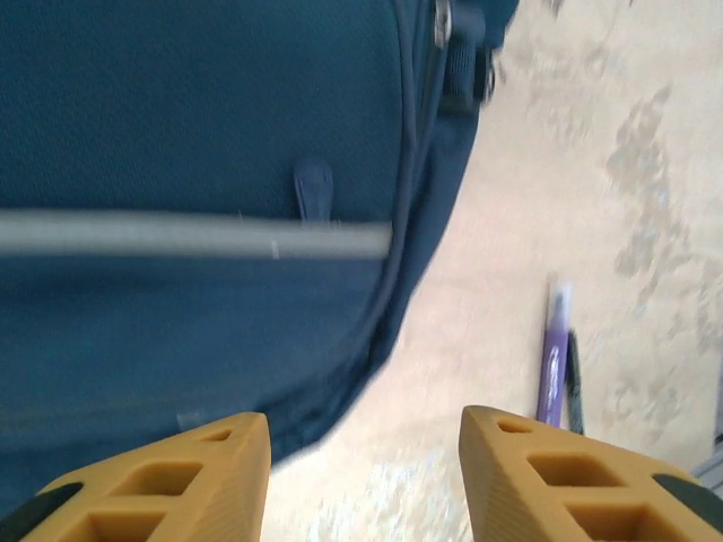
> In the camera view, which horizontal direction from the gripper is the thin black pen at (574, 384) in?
right
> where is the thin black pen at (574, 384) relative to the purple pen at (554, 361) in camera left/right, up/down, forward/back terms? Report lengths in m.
0.025 to the right, then 0.022 down, then 0.019 forward
